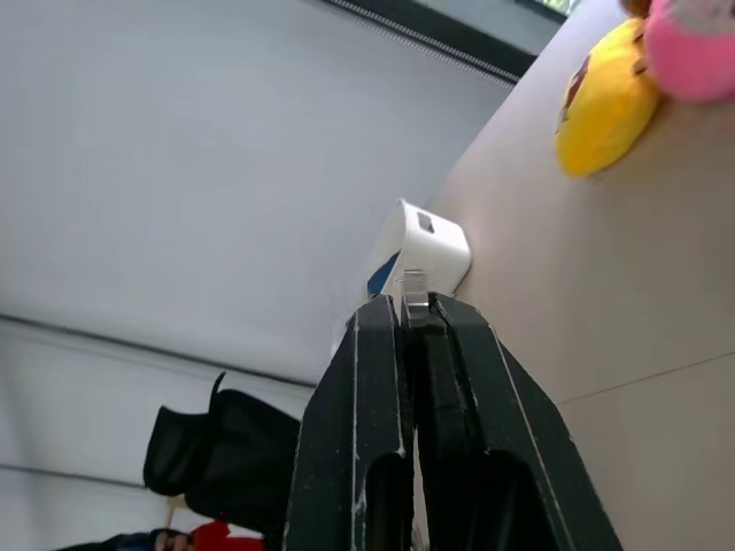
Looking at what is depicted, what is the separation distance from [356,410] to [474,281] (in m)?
0.455

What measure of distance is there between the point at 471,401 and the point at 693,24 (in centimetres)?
27.2

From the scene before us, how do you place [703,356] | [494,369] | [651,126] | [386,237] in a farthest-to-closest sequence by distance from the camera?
[386,237], [651,126], [703,356], [494,369]

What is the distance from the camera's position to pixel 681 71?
0.829ft

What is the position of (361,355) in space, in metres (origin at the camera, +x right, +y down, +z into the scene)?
(0.000, 0.013, 0.071)

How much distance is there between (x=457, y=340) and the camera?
0.236 ft

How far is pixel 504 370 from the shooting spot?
67 mm

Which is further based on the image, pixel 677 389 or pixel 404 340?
pixel 677 389

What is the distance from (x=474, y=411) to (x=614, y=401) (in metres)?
0.254

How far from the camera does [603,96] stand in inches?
11.82

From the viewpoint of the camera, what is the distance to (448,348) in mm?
72

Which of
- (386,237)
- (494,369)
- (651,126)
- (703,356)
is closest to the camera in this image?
(494,369)

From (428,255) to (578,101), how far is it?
0.740 ft

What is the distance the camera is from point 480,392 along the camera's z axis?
6.3 centimetres

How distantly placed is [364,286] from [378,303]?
1.755 feet

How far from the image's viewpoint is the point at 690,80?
0.254 m

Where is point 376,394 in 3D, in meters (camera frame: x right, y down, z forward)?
(0.002, 0.017, 0.064)

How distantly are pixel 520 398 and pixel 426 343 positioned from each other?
17 millimetres

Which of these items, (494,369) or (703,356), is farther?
(703,356)

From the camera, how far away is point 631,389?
10.21 inches

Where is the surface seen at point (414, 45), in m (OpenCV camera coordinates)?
(0.087, -0.384, 0.756)

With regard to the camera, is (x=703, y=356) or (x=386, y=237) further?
(x=386, y=237)

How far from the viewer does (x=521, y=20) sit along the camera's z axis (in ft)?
2.621
